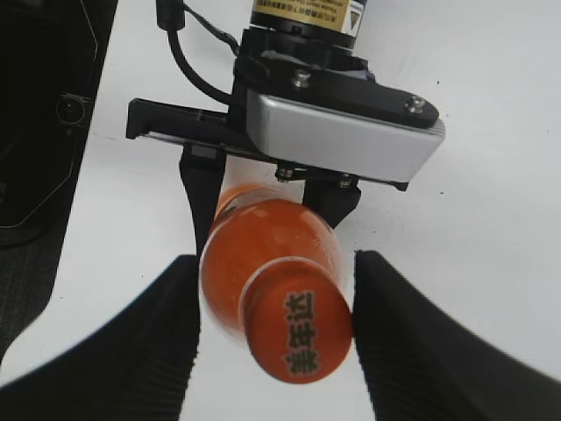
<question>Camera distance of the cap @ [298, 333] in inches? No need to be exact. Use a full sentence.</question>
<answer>The z-distance from the camera to the cap @ [298, 333] is 5 inches.</answer>
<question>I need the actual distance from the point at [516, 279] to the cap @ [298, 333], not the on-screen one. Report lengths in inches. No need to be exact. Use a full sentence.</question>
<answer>The distance of the point at [516, 279] from the cap @ [298, 333] is about 14 inches.</answer>
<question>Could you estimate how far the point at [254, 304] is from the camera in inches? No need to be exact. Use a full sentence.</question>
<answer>The distance from the camera to the point at [254, 304] is 5 inches.</answer>
